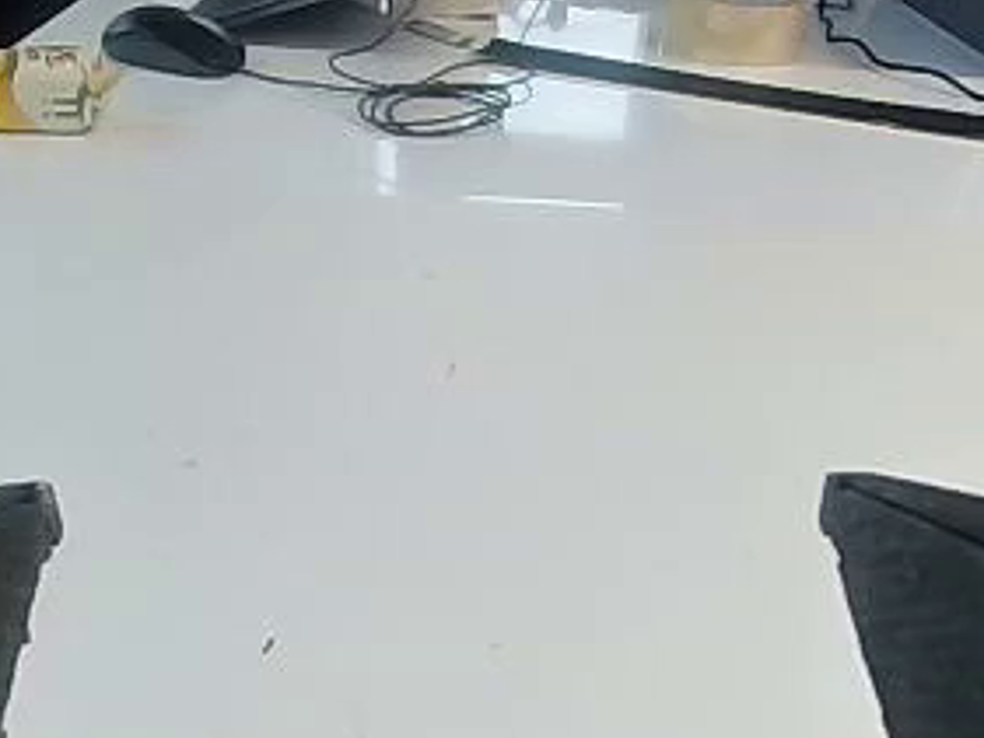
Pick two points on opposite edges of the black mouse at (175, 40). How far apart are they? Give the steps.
Real size ≈ 9.7 cm
Endpoints: (108, 27), (242, 54)
Size in pixels = sqrt((242 - 108)^2 + (54 - 27)^2) = 137 px
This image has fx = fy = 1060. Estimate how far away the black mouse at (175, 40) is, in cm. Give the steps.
Depth = focal length * real size / size in pixels = 1060 * 9.7 / 137 = 75.1 cm
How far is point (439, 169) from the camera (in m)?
0.60
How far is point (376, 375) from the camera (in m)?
0.41
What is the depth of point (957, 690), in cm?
7.5
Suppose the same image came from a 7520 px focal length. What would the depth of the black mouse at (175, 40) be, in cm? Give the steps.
Depth = focal length * real size / size in pixels = 7520 * 9.7 / 137 = 532.4 cm
